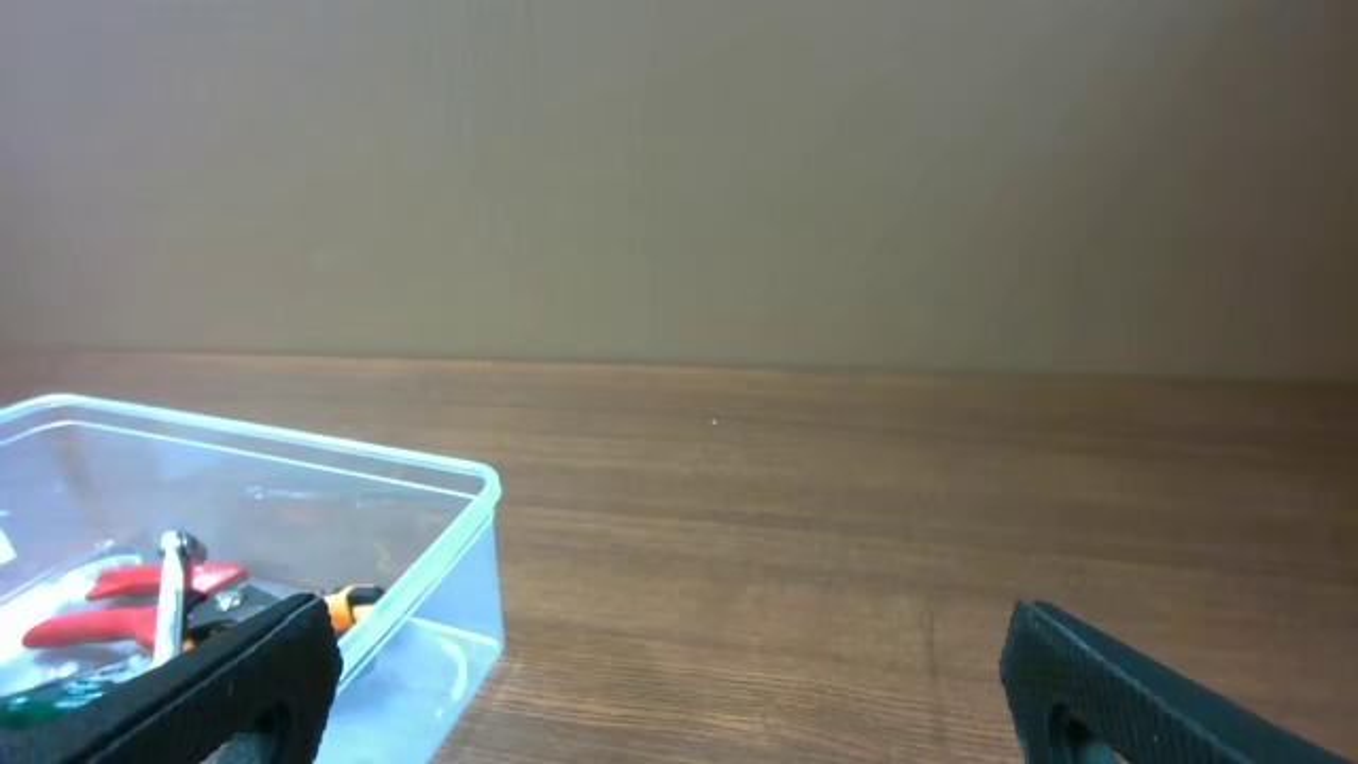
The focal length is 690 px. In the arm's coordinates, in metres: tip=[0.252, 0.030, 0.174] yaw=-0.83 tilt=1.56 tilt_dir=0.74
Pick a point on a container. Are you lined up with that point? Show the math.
Container: pixel (332, 512)
Where the gripper would land if lowered vertically: below the picture
Error right in the picture ≈ -0.197 m
Error up in the picture ≈ 0.241 m
Picture right, in the arm's axes = (cos(yaw), sin(yaw)) = (cos(-0.83), sin(-0.83)) = (0.675, -0.738)
Picture up, in the arm's axes = (-sin(yaw), cos(yaw)) = (0.738, 0.675)
Move = error right · picture right + error up · picture up = -0.197 · (0.675, -0.738) + 0.241 · (0.738, 0.675) = (0.045, 0.308) m
New position = tip + move = (0.252, 0.030) + (0.045, 0.308) = (0.297, 0.338) m
Distance to move = √(0.045² + 0.308²) = 0.311 m
Lined up (within 0.02 m)? 0.311 ≥ 0.02, so no
